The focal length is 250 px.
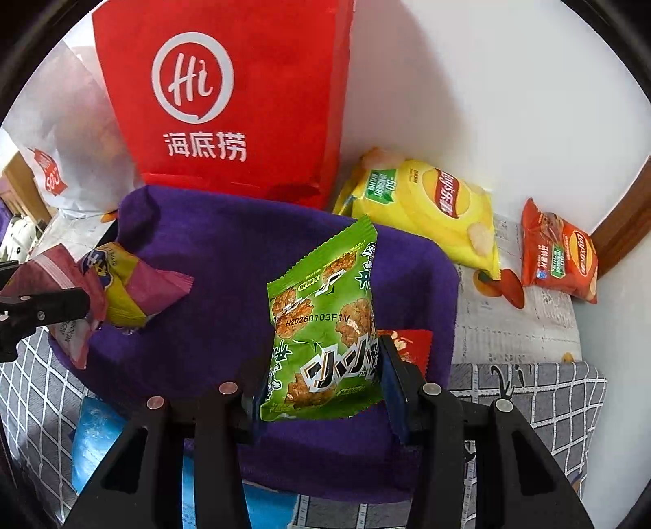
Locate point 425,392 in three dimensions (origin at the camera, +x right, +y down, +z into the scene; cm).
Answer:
(3.1, 3.8, 7.2)

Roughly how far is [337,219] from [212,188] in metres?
0.13

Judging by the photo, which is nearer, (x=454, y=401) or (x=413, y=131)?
(x=454, y=401)

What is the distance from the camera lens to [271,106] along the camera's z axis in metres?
0.14

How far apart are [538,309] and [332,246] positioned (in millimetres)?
288

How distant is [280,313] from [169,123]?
20.1 cm

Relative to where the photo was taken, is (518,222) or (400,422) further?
(518,222)

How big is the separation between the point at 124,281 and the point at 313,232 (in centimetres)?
16.4

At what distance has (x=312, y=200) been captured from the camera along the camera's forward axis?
0.706 feet

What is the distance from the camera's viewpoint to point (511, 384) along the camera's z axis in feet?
0.56

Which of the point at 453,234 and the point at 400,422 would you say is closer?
the point at 400,422

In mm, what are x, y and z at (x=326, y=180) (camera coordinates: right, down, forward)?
(-4, -86, 214)

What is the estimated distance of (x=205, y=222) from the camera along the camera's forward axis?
0.753ft

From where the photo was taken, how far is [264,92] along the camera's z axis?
13.1cm

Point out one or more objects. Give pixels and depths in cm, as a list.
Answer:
- small red sachet (410,346): 15.8 cm
- worktop (529,390): 16.8 cm

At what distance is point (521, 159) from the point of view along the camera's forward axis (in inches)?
8.59

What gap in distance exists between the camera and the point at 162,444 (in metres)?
0.05

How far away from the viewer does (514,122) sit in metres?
0.18
